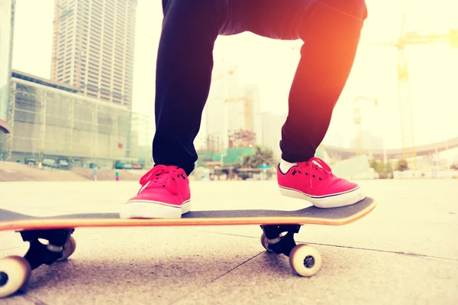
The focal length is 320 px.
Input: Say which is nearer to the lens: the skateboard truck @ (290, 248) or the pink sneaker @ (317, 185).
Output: the skateboard truck
